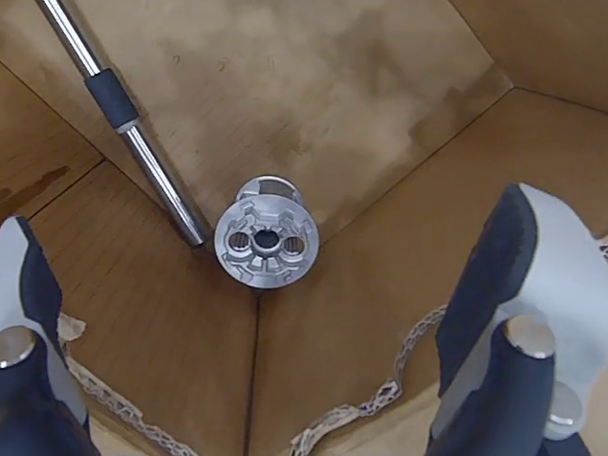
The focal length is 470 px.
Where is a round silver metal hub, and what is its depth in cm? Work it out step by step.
Location: (266, 239)
Opposite edges: (229, 207), (311, 264)
Span in the image = √((311 - 229)² + (264 - 207)²) = 100 px
Real span ≈ 5.5 cm
Depth = focal length × real span / span in the image = 470 × 5.5 / 100 = 25.9 cm
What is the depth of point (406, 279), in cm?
22.2
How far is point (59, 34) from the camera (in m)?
0.270
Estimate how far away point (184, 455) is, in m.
0.190
